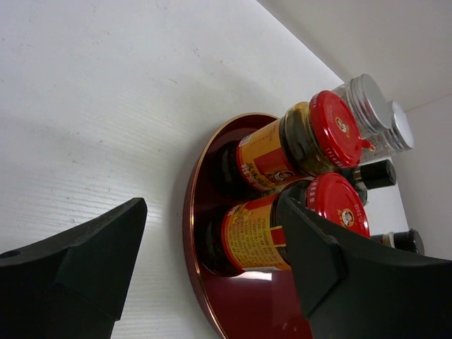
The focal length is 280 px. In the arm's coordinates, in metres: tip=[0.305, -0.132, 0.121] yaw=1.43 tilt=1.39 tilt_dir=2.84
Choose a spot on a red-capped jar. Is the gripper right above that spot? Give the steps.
Red-capped jar: at (316, 140)
Where the gripper would land: (127, 237)
Error right in the image ≈ 0.076 m
Error up in the image ≈ 0.060 m
Image right, in the arm's axes = (cos(yaw), sin(yaw)) = (cos(1.43), sin(1.43)) = (0.140, 0.990)
Image up, in the arm's axes = (-sin(yaw), cos(yaw)) = (-0.990, 0.140)
Move = error right × image right + error up × image up = 0.076 × (0.140, 0.990) + 0.060 × (-0.990, 0.140) = (-0.049, 0.084) m
Target = tip + move = (0.305, -0.132) + (-0.049, 0.084) = (0.256, -0.048) m
Length of the move = √((-0.049)² + 0.084²) = 0.097 m
Lined up (within 0.02 m)? 0.097 ≥ 0.02, so no
